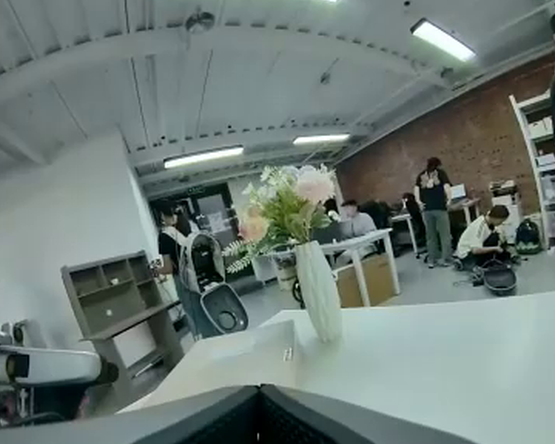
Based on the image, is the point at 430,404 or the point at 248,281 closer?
the point at 430,404

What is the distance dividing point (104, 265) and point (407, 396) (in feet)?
7.79

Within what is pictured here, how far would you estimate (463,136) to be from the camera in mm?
3565

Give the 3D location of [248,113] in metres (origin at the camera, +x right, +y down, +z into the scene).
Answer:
(-0.406, -1.637, 3.448)

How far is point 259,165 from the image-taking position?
4.90m

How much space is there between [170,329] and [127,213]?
4.630 feet

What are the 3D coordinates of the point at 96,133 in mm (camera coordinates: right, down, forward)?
(-2134, -1175, 2375)

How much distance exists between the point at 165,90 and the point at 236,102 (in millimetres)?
1011

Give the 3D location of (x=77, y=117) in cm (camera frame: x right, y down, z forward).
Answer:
(-206.5, -122.3, 198.1)

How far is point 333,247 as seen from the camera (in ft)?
7.98

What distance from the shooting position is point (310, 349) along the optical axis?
421 mm

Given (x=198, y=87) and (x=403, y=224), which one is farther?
(x=403, y=224)

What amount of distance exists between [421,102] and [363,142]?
157.8 centimetres

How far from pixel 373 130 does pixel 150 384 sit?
596.5 cm

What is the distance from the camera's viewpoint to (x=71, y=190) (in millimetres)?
2144

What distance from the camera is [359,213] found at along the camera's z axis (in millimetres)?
3033

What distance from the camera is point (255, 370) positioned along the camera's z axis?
1.003 feet

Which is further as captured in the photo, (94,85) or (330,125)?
(330,125)

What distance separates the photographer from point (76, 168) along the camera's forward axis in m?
2.21

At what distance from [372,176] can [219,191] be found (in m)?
3.43

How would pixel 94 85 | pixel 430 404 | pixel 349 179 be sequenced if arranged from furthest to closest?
pixel 349 179 > pixel 94 85 > pixel 430 404

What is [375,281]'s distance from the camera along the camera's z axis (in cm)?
230.8

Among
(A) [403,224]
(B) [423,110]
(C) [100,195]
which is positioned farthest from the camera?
(A) [403,224]
